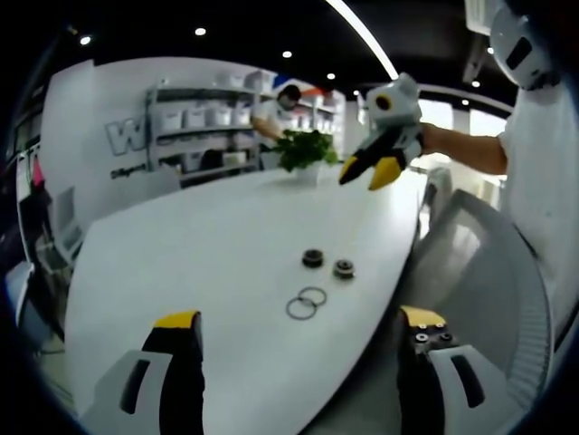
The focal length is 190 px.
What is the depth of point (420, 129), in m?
0.204
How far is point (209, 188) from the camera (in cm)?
103.0
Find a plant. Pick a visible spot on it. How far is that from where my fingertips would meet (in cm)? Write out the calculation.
Where the fingertips would meet: pixel (301, 313), depth ≈ 11.6 cm
Plant: pixel (300, 149), depth ≈ 91.9 cm
Forward = object depth - fingertip depth = 91.9 - 11.6 = 80.3 cm
Right of the fingertips ≈ 2.1 cm
Down from the fingertips ≈ -42.8 cm
Straight-line distance = √(forward² + right² + down²) = √(80.3² + 2.1² + (-42.8)²) = 91.0 cm
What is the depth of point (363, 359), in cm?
18.8
